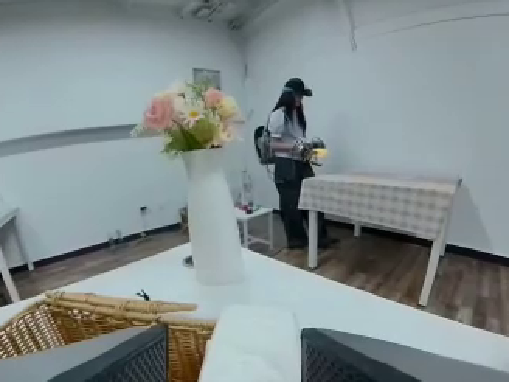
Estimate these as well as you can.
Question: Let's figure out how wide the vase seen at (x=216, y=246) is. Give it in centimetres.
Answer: About 8.1 cm.

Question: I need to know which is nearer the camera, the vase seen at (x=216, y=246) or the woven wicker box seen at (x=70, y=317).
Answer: The woven wicker box is the nearer one.

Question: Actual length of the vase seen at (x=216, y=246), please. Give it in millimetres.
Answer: It's 231 mm long.

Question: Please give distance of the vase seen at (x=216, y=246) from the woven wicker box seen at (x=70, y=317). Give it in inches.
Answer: 9.3 in

